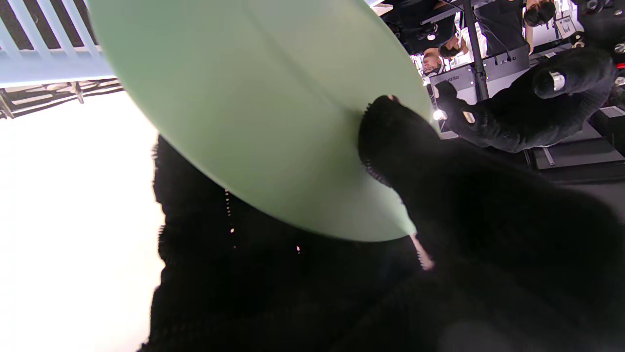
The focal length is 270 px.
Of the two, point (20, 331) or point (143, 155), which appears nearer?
point (20, 331)

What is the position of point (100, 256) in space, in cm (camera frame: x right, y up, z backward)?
(-31.8, -12.2, -38.8)

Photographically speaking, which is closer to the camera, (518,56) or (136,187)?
(136,187)

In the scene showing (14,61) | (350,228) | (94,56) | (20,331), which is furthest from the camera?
(20,331)

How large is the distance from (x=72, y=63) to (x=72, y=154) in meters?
0.19

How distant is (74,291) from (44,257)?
2.36 inches

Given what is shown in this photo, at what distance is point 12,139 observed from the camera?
0.33 m

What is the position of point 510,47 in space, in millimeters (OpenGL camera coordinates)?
(812, 528, -1109)

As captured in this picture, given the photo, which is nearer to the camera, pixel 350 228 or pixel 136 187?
pixel 350 228

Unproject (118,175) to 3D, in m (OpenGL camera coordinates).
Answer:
(-0.309, -0.003, -0.411)

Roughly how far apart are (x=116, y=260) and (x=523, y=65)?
58.86 inches

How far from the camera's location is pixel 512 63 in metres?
1.11

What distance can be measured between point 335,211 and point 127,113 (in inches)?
18.53

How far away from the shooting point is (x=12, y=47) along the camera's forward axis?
203mm

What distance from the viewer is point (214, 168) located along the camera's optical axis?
7.7 centimetres

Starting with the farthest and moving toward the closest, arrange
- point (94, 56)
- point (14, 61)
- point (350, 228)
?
point (94, 56) → point (14, 61) → point (350, 228)

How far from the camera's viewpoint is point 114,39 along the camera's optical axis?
2.82 inches

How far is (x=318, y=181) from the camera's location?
9.4 centimetres

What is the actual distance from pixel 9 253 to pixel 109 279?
0.12 m

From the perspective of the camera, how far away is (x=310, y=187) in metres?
0.09

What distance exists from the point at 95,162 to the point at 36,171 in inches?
2.50

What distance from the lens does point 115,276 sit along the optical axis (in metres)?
0.40

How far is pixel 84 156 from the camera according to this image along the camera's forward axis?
1.256ft
